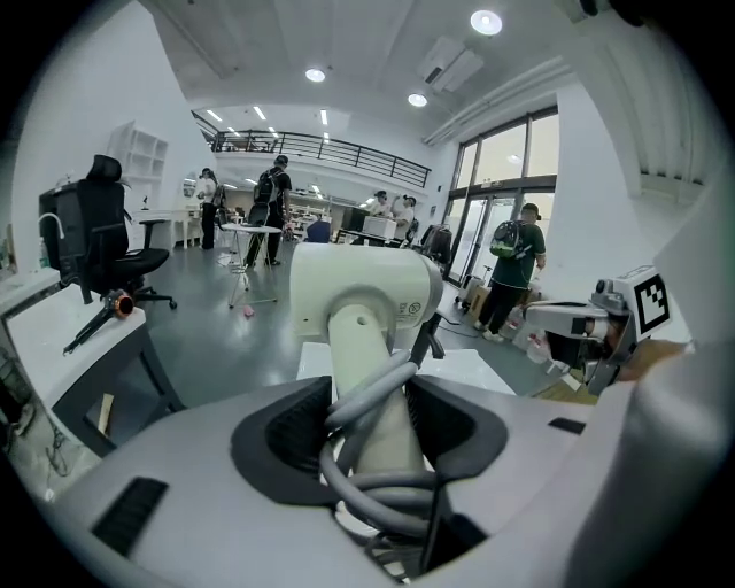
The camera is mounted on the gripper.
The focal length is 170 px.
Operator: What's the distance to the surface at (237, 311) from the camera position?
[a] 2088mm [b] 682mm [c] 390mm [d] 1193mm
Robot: d
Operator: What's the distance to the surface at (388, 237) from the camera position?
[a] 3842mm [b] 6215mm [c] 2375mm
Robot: c
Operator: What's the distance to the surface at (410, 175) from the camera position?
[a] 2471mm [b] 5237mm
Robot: b
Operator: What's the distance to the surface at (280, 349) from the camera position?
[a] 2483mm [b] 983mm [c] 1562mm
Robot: b
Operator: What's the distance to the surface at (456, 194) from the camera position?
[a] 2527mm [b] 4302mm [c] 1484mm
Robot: b
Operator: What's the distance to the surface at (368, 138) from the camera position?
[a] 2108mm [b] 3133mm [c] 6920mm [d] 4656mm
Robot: d
